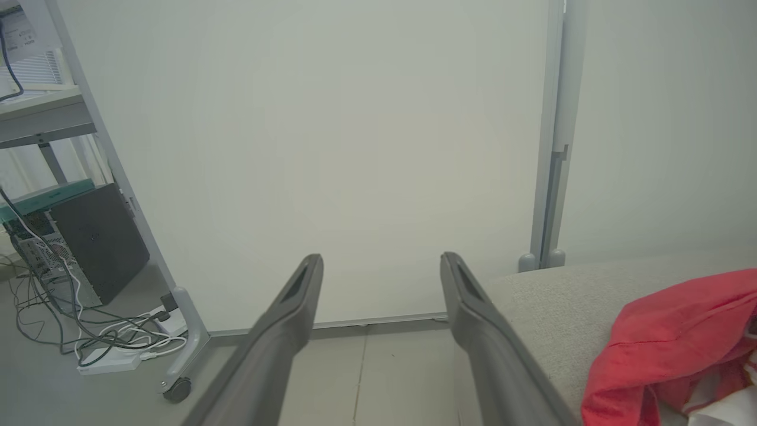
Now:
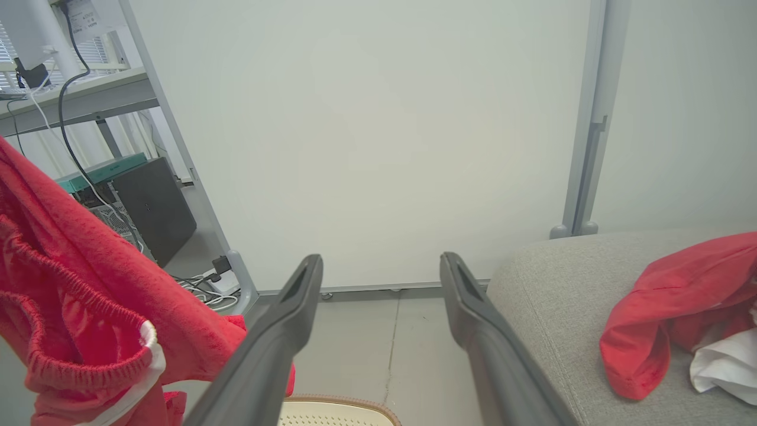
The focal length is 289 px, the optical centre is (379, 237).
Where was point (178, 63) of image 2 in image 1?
[116, 84]
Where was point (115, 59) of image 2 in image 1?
[70, 80]
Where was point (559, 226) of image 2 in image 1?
[527, 255]
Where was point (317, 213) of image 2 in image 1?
[274, 245]
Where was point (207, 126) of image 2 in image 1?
[149, 152]
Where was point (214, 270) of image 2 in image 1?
[162, 307]
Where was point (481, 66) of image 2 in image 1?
[441, 94]
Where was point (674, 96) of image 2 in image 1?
[630, 125]
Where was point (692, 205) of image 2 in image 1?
[653, 230]
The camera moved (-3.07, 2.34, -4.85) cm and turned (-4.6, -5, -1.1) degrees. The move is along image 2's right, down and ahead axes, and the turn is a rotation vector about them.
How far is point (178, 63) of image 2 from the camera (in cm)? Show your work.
In image 1: (116, 84)
Lens distortion: too large to triangulate
Estimated depth ~ 65.5 cm
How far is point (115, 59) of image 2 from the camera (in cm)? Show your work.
In image 1: (70, 80)
Lens distortion: too large to triangulate
Estimated depth ~ 253.0 cm
